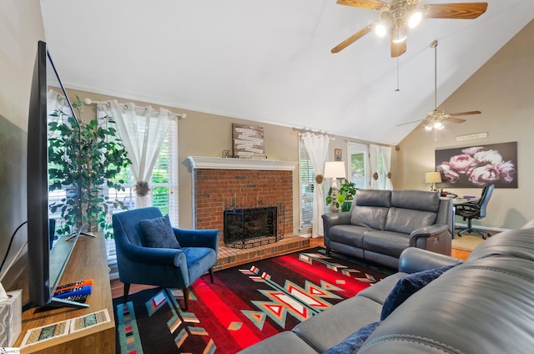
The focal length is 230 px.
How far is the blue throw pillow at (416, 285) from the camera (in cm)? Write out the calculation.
Edges: (382, 320), (460, 263)
Actual span ≈ 33.2 cm
Span in the image = √((460 − 382)² + (320 − 263)²) = 97 px
Distance from the camera = focal length × actual span / span in the image = 230 × 33.2 / 97 = 78.7 cm
